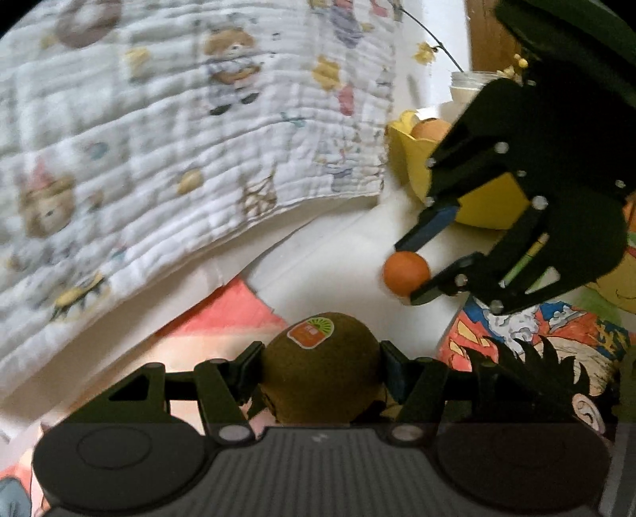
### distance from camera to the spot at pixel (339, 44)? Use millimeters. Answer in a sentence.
The camera is separated from the spot at pixel (339, 44) by 174 mm.

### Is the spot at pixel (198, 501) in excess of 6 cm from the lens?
no

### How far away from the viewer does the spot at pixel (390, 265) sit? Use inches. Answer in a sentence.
The camera is separated from the spot at pixel (390, 265) by 7.9 in.

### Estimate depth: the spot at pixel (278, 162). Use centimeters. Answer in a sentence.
In camera coordinates, the spot at pixel (278, 162) has a depth of 18.5 cm.

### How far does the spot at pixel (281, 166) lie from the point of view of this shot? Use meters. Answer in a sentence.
In camera coordinates, the spot at pixel (281, 166) has a depth of 0.188 m.

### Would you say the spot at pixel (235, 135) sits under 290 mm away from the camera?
yes

